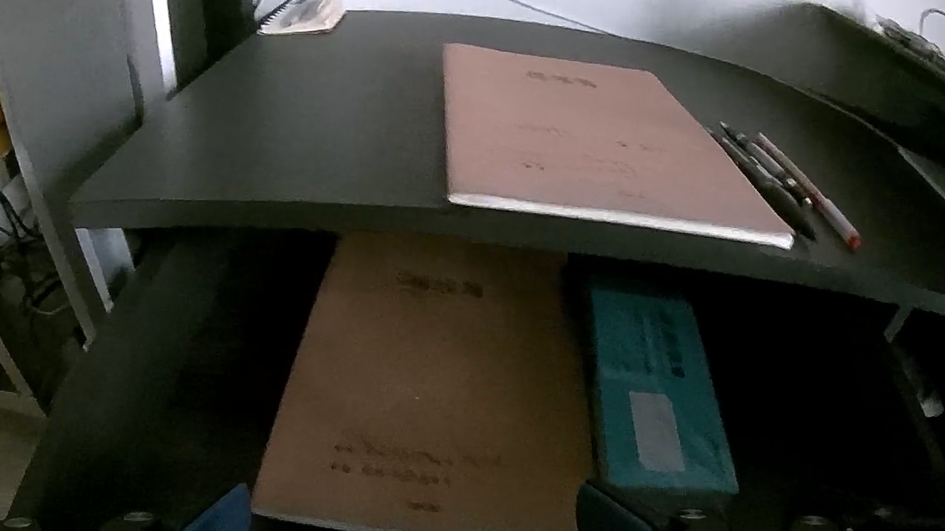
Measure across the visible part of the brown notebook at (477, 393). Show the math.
Physical span ≈ 18.5 cm
Edges: (291, 371), (586, 406)
Span in the image = sqrt((586 - 291)^2 + (406 - 371)^2) = 297 px
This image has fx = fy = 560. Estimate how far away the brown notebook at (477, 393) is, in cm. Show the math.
Depth = focal length * physical span / span in the image = 560 * 18.5 / 297 = 34.9 cm
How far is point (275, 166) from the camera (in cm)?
29.5
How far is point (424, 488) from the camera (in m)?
0.29
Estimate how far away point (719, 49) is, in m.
0.58
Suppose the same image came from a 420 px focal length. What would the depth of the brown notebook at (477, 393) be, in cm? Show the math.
Depth = focal length * physical span / span in the image = 420 * 18.5 / 297 = 26.2 cm
